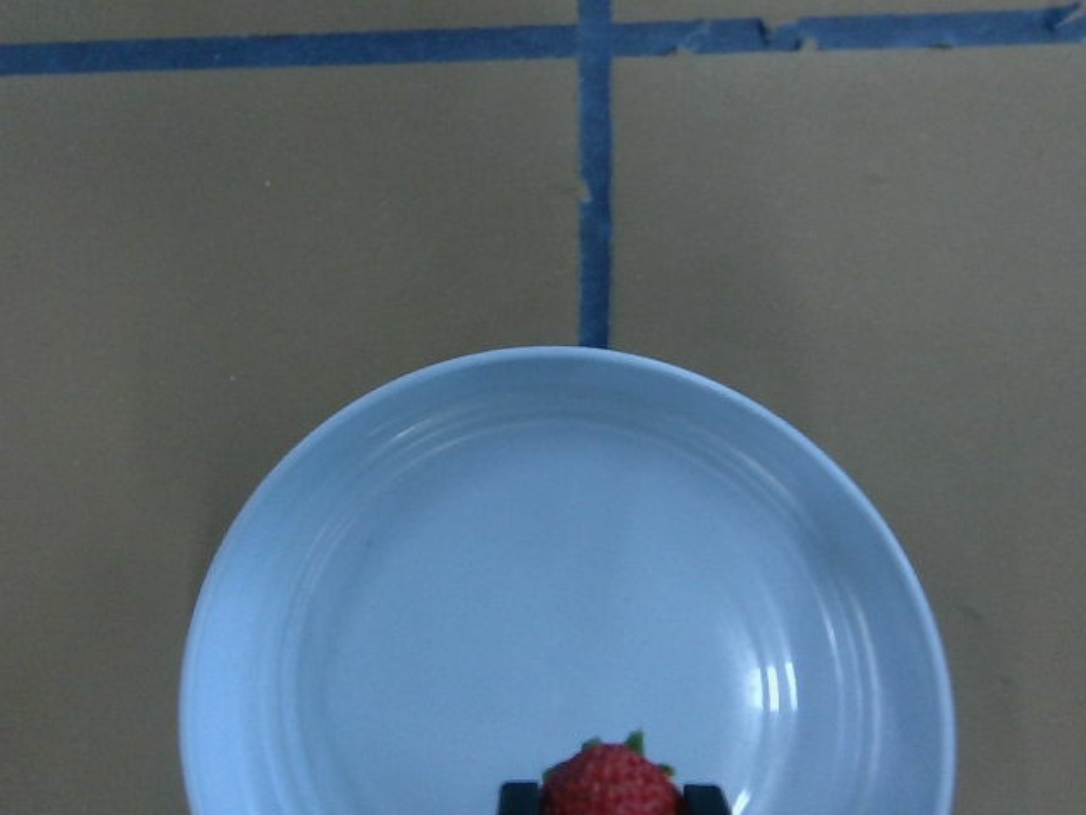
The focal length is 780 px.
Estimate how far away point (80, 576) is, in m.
0.238
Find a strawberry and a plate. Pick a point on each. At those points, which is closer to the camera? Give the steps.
Strawberry: pixel (608, 780), depth: about 15.2 cm
Plate: pixel (509, 561), depth: about 22.5 cm
Compare the depths: 15.2 < 22.5
Closer to the camera: strawberry
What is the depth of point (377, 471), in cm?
21.8
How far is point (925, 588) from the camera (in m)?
0.222
